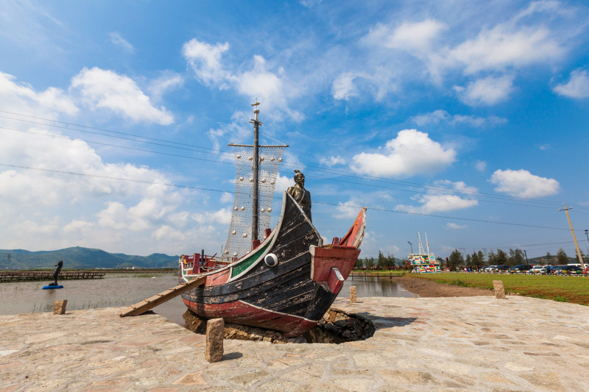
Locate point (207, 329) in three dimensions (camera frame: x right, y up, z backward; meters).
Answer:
(-1.44, -2.22, -4.31)

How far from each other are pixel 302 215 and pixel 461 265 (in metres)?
88.5

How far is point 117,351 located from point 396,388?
4849mm

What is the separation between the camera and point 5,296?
21.8m

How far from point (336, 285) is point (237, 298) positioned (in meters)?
2.70

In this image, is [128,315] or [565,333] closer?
[565,333]

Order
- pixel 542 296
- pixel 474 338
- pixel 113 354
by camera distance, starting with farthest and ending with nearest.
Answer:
pixel 542 296
pixel 474 338
pixel 113 354

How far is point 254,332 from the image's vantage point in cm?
702

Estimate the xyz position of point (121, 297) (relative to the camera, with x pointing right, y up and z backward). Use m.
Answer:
(-14.02, -8.22, -21.08)

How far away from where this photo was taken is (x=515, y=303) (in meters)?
10.5

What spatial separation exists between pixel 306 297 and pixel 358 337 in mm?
3657

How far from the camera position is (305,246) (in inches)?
236

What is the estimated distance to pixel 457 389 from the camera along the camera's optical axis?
126 inches

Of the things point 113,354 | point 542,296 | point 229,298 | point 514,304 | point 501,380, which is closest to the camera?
point 501,380

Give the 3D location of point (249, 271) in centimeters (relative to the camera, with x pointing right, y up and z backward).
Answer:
(-112, -190, -654)

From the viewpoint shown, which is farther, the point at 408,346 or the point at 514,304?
the point at 514,304

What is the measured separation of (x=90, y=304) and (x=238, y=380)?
60.4ft

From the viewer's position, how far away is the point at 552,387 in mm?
3268

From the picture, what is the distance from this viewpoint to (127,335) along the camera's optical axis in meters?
6.13

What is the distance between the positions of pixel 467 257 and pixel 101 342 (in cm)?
8700

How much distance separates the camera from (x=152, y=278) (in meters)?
59.1

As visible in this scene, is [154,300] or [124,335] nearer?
[124,335]

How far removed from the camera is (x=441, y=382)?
341 centimetres
